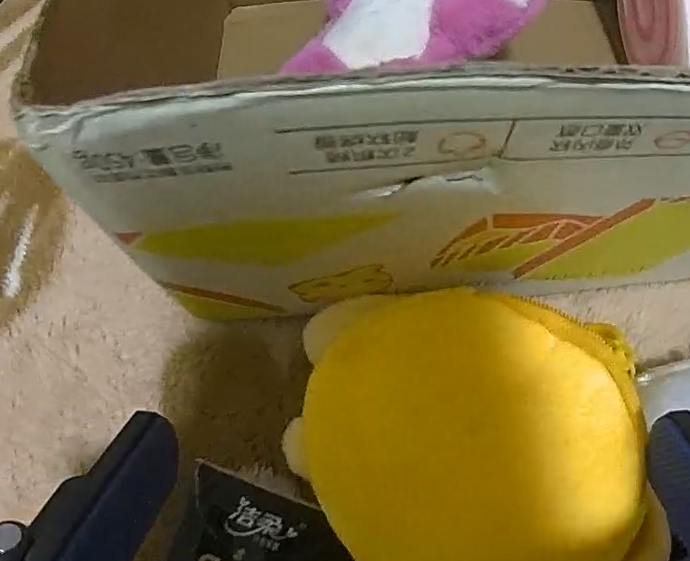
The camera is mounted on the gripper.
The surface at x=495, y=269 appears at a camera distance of 14.3 cm.
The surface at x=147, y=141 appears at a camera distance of 7.9 cm.
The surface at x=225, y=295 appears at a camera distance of 15.2 cm.
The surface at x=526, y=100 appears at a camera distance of 7.3 cm.
